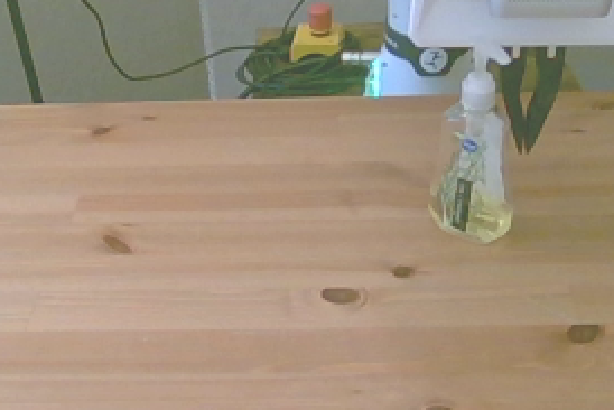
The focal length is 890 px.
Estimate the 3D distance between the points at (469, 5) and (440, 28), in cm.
2.8
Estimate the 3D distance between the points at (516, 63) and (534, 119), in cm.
5.3
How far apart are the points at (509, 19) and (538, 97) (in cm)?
7.5
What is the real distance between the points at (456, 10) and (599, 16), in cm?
10.8
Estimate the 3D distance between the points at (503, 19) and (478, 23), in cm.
1.9
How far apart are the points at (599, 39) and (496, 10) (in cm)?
8.3
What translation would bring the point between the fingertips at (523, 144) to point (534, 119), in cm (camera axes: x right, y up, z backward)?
0.3, 2.0, 2.3
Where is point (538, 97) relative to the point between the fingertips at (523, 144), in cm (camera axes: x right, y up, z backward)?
0.4, 3.7, 3.3
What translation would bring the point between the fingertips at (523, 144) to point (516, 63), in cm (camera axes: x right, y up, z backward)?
-1.7, 6.3, 4.5
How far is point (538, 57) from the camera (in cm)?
70.2
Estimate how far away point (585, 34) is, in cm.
68.2
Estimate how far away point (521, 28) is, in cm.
68.4
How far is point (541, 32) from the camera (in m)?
0.684
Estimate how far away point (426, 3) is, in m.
0.679
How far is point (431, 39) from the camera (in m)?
0.694
